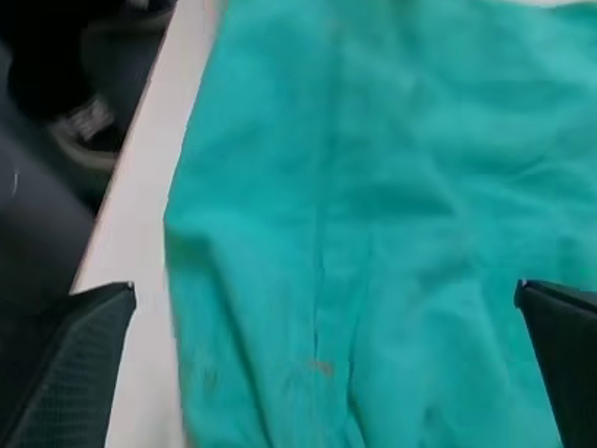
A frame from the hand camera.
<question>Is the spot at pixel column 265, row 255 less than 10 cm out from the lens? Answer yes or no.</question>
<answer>no</answer>
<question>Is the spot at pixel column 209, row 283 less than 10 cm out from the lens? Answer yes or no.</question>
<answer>no</answer>
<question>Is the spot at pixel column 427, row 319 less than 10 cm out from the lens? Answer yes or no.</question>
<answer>no</answer>
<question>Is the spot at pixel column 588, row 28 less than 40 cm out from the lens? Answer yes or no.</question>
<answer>yes</answer>
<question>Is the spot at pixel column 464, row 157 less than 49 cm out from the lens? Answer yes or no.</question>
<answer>yes</answer>
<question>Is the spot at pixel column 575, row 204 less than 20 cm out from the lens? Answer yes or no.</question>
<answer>no</answer>
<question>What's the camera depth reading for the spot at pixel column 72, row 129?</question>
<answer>I'd say 92 cm.</answer>
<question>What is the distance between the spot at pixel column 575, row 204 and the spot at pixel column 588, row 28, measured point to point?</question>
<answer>It comes to 14 cm.</answer>
